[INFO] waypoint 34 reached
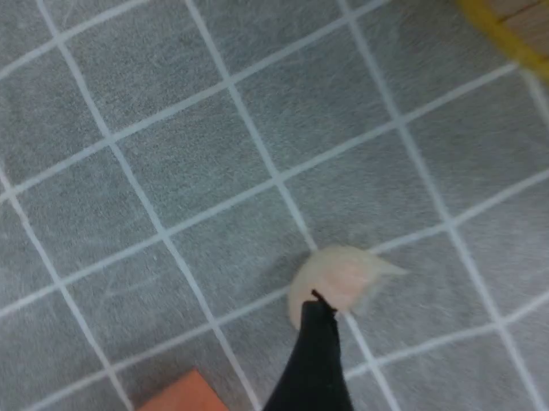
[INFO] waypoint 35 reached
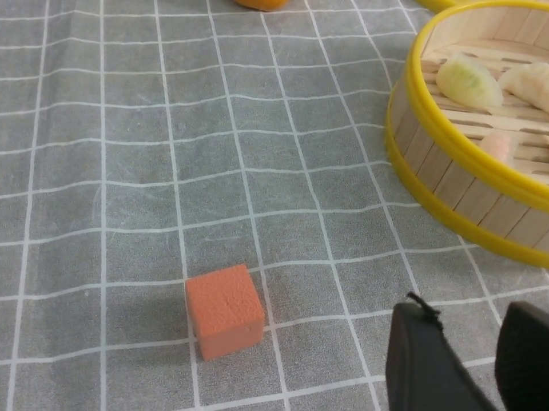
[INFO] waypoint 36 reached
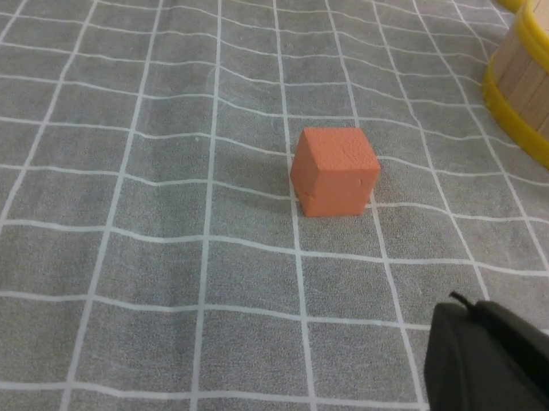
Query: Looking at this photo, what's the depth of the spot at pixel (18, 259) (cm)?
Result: roughly 22.7 cm
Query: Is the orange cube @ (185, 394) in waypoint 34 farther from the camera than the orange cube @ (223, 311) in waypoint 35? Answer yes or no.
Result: no
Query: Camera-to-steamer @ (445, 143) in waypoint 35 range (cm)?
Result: roughly 33.3 cm
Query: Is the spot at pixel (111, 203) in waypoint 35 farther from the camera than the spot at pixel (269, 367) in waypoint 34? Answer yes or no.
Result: yes
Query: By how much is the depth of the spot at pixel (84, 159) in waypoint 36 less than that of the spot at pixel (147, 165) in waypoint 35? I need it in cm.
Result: 9.1 cm
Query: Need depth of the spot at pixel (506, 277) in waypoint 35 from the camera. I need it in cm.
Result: roughly 34.5 cm
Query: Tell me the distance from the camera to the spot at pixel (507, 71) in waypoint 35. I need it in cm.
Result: roughly 41.8 cm
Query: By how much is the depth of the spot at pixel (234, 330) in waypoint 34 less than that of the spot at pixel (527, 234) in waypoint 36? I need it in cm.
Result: 11.3 cm
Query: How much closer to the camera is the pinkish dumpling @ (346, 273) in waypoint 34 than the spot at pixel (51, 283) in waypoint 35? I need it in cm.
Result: 12.2 cm
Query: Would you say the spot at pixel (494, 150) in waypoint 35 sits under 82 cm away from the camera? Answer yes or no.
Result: yes
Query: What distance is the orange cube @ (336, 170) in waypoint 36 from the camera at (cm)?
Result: roughly 26.5 cm
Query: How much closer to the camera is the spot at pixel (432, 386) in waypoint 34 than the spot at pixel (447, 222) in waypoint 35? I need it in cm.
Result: 17.0 cm
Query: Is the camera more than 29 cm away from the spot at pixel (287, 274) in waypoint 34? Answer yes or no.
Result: no
